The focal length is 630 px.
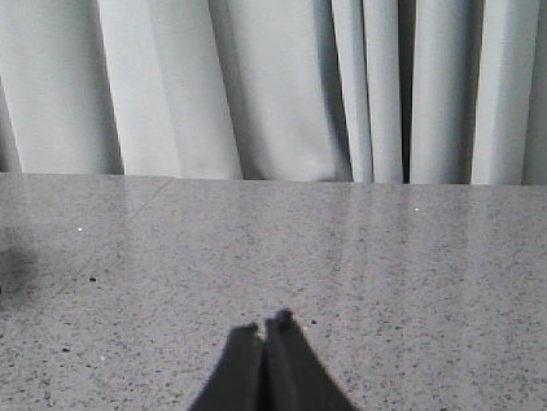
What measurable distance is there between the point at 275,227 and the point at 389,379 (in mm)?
218

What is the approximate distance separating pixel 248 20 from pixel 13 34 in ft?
0.777

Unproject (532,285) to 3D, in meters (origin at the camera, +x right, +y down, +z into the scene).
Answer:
(0.172, 0.053, 0.428)

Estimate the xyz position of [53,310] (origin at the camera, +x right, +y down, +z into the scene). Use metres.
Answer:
(-0.146, 0.069, 0.421)

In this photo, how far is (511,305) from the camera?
0.406 meters

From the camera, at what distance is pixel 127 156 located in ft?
2.238

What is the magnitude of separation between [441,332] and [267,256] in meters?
0.153

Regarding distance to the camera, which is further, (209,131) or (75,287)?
(209,131)

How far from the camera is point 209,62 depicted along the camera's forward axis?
62.8 cm

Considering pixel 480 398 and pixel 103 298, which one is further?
pixel 103 298

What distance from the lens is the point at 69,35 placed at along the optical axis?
648 mm

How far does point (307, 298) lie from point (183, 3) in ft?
1.076

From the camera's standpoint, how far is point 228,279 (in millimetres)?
455

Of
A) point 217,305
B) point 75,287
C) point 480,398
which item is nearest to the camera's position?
point 480,398

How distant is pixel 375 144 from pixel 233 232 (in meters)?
0.191

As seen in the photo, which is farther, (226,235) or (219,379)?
(226,235)

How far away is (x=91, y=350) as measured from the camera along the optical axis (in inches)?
14.80

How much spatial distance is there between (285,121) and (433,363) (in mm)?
367

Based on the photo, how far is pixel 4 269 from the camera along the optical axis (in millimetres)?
483

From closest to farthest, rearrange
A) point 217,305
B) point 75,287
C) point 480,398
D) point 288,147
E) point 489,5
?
1. point 480,398
2. point 217,305
3. point 75,287
4. point 489,5
5. point 288,147

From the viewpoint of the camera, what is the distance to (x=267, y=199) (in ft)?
1.962

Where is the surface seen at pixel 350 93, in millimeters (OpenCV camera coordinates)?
(75, -109, 620)

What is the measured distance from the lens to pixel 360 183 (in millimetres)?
625
